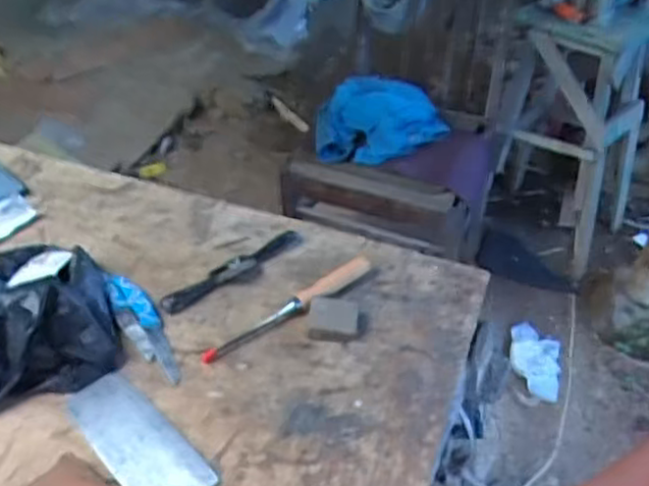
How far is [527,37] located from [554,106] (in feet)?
1.476

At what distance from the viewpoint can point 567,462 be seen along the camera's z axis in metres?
1.666

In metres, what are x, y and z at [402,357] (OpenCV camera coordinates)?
(0.091, 0.134, 0.805)

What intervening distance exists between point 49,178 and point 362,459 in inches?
25.78

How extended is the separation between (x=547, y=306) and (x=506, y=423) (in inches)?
15.88

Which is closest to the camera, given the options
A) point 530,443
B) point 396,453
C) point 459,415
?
point 396,453

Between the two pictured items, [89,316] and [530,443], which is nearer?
[89,316]

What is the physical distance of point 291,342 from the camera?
0.812 metres

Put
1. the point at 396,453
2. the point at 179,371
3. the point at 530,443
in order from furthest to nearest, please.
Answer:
1. the point at 530,443
2. the point at 179,371
3. the point at 396,453

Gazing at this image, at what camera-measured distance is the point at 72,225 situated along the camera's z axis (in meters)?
0.985

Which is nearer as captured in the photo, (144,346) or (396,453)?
(396,453)

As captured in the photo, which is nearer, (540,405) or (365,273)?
(365,273)

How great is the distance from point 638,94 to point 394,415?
64.99 inches

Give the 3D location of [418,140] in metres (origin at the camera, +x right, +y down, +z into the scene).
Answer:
(0.242, -0.261, 1.744)

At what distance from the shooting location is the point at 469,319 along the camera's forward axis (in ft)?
2.768

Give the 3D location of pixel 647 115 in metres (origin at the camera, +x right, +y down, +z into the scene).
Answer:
(1.030, -0.407, 2.121)

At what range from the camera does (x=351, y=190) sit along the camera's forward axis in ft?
5.443

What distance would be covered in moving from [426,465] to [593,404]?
48.58 inches

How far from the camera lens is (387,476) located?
68.8 cm

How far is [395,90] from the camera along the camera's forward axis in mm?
1723

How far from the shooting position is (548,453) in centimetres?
167.9

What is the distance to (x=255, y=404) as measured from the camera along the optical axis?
0.753 meters

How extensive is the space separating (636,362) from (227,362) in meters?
1.420
